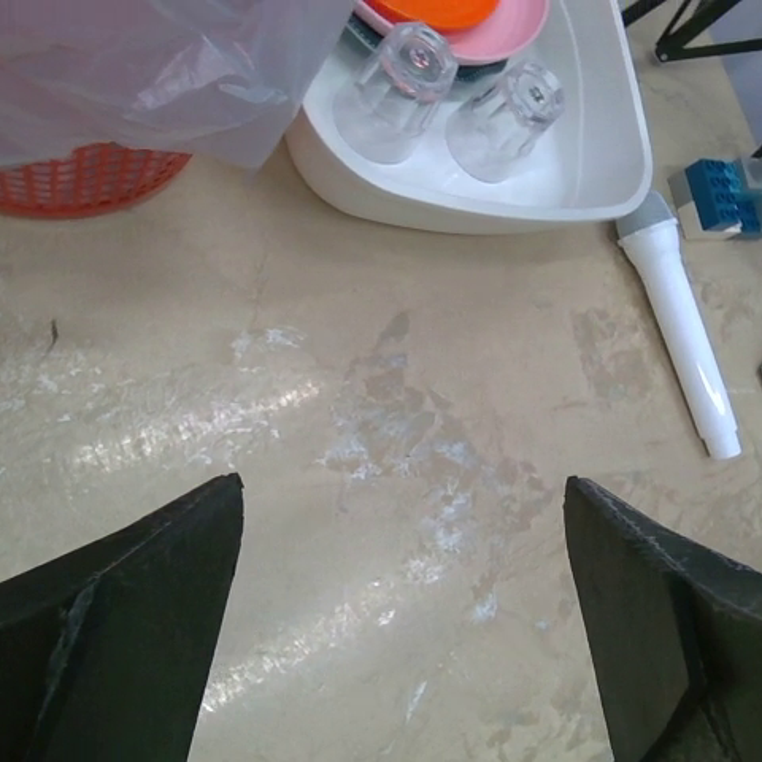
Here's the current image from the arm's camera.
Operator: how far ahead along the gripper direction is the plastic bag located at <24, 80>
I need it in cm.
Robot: Approximately 8.2 cm.
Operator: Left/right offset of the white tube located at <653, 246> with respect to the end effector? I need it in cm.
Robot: About 18.9 cm right, I think.
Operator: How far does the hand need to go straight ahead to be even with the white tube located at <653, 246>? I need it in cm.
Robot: The white tube located at <653, 246>: 34.1 cm.
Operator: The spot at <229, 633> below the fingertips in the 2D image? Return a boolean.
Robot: True.
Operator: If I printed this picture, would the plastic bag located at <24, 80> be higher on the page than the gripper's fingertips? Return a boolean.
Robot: True.
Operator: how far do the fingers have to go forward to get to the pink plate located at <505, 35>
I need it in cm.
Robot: The pink plate located at <505, 35> is 42.9 cm ahead.
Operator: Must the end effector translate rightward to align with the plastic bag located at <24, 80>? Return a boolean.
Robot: False
